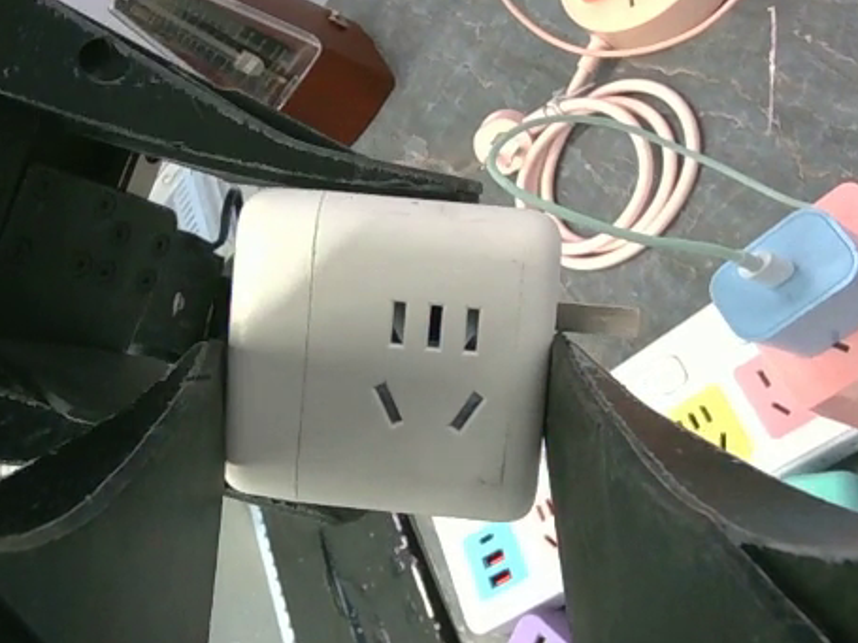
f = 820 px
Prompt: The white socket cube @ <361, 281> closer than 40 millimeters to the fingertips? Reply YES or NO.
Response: YES

